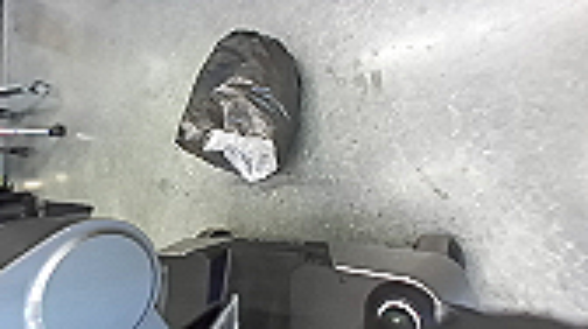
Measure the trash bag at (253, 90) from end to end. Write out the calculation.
Actual size ≈ 36.1 cm
Endpoints: (221, 165), (276, 40)
Size in the image = √((276 - 221)² + (165 - 40)²) = 137 px
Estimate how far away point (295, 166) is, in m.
0.834
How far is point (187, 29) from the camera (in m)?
1.117
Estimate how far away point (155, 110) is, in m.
1.195
